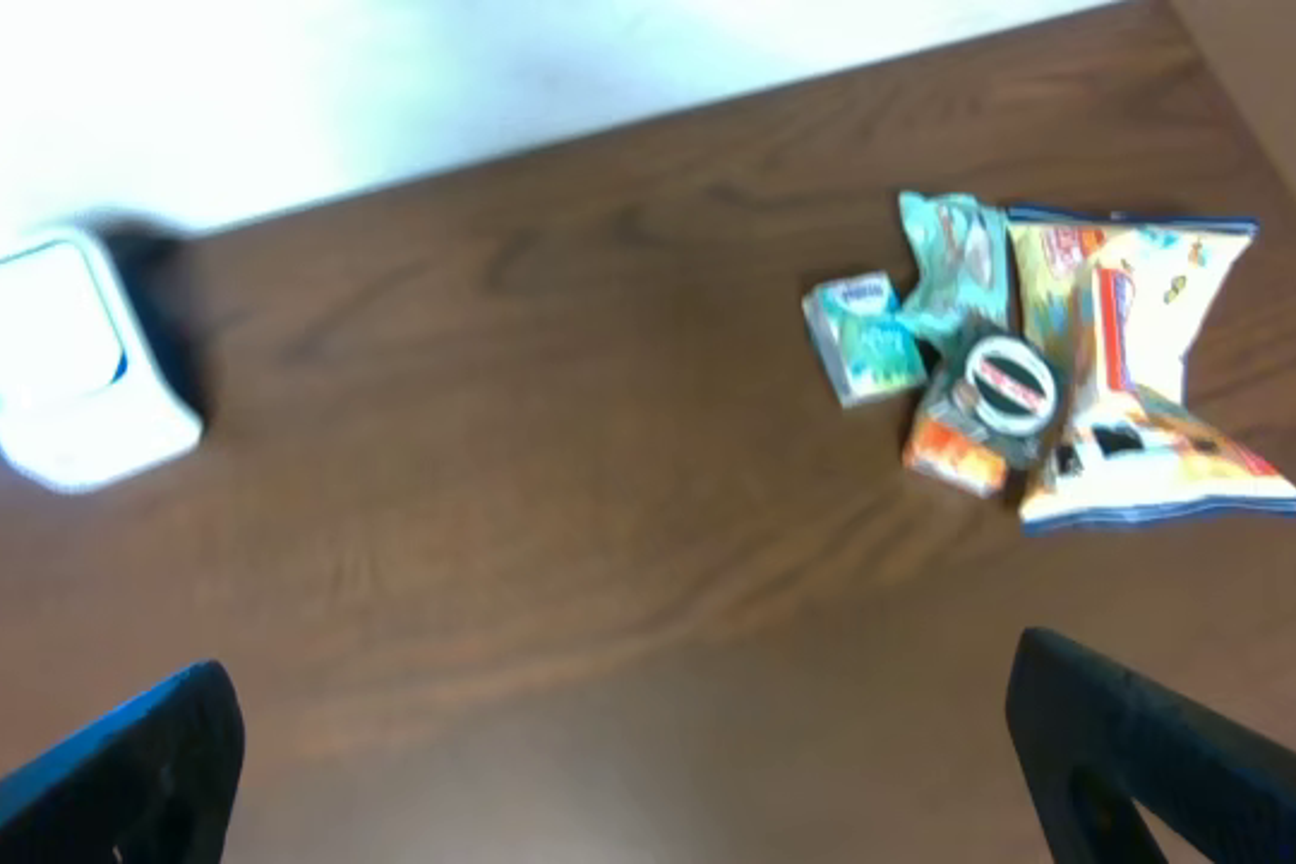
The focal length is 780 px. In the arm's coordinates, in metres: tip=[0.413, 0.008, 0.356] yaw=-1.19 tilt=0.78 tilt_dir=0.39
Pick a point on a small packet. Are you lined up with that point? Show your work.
Small packet: pixel (865, 346)
Going straight down, the gripper lands at: (607, 715)
Gap right in the image ≈ 0.154 m
Gap up in the image ≈ 0.212 m
Image right, in the arm's axes = (cos(yaw), sin(yaw)) = (cos(-1.19), sin(-1.19)) = (0.372, -0.928)
Image up, in the arm's axes = (-sin(yaw), cos(yaw)) = (0.928, 0.372)
Move = gap right · image right + gap up · image up = 0.154 · (0.372, -0.928) + 0.212 · (0.928, 0.372) = (0.254, -0.064) m
Target = tip + move = (0.413, 0.008) + (0.254, -0.064) = (0.667, -0.056) m
Length of the move = √(0.254² + (-0.064)²) = 0.262 m
Lined up (within 0.02 m)? 0.262 ≥ 0.02, so no
